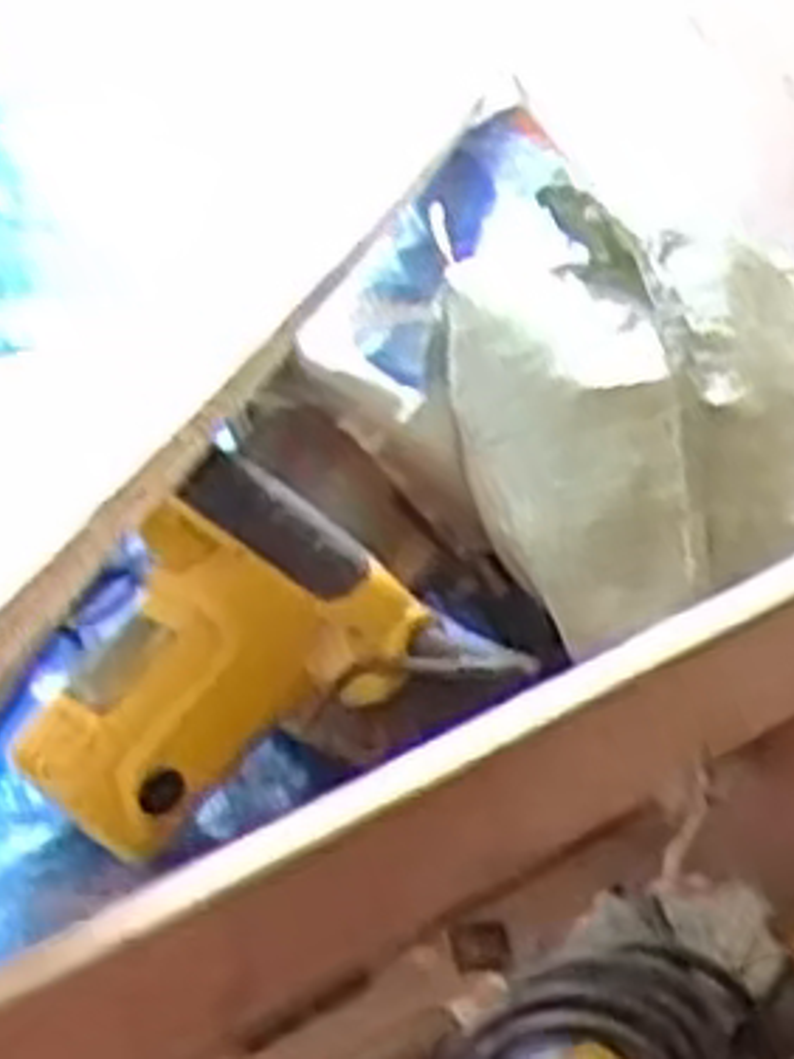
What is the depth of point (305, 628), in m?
0.759
